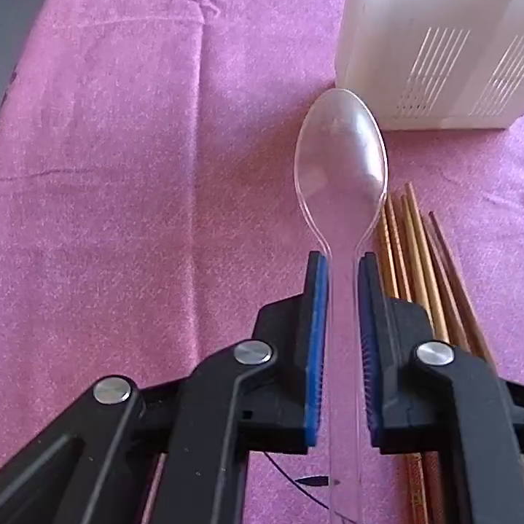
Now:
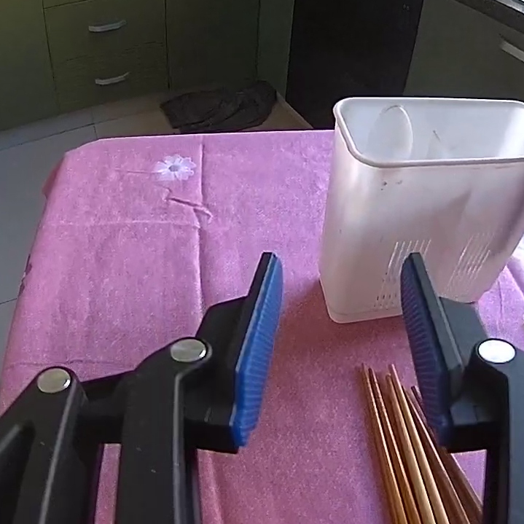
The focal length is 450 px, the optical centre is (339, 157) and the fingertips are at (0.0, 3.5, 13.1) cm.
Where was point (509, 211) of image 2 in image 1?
out of view
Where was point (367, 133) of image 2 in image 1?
out of view
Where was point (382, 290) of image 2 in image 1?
[405, 91]
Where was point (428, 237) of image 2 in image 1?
[466, 27]
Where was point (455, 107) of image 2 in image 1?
out of view
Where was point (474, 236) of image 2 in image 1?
[516, 40]
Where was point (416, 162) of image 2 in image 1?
out of view
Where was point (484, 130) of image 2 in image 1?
out of view
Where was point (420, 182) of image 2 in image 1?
out of view
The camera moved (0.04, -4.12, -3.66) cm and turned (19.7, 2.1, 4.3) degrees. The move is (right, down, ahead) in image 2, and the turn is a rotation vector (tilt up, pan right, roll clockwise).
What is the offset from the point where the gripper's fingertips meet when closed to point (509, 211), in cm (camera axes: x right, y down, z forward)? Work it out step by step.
Same point in image 1: out of view, so can't triangulate
Depth by eye ≈ 26.9 cm
Right of the camera ≈ 10.7 cm
Down from the camera ≈ 3.4 cm
Offset = (right, down, depth) - fingertips = (10.7, 3.4, 26.9) - (0.0, 3.5, 13.1) = (10.7, -0.1, 13.8) cm
Would the fingertips close on that exact spot? no
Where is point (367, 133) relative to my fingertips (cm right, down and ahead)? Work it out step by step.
Same point in image 1: out of view, so can't triangulate
Depth by eye ≈ 27.4 cm
Right of the camera = (x - centre x) * depth / focal length = (367 - 339) * 27.4 / 450 = 1.7 cm
Down from the camera = (y - centre y) * depth / focal length = (133 - 157) * 27.4 / 450 = -1.5 cm
Offset = (right, down, depth) - fingertips = (1.7, -1.5, 27.4) - (0.0, 3.5, 13.1) = (1.7, -5.0, 14.3) cm
Would the fingertips close on that exact spot? no
